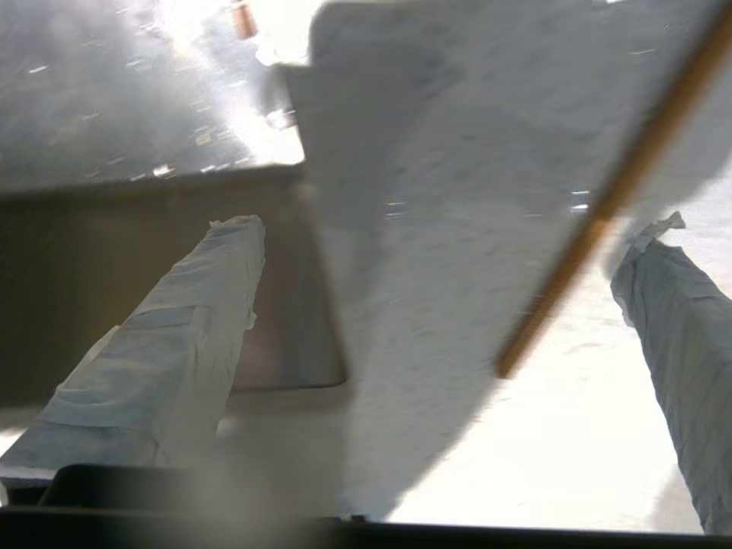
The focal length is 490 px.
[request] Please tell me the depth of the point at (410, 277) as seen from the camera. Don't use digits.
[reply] seven inches
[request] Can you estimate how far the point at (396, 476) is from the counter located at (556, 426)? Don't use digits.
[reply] three inches
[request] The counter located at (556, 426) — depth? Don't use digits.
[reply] nine inches
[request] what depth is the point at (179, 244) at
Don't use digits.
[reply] sixteen inches
